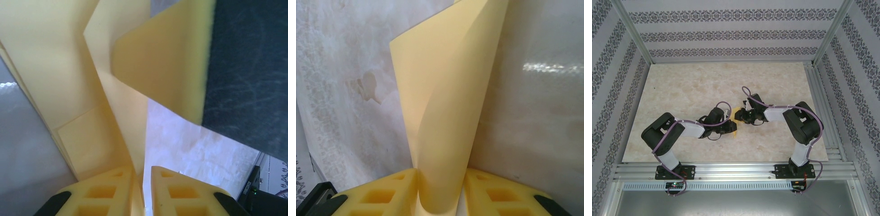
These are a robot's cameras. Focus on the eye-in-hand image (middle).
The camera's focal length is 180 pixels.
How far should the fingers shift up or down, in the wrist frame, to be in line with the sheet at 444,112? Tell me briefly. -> A correction of 3 centimeters up.
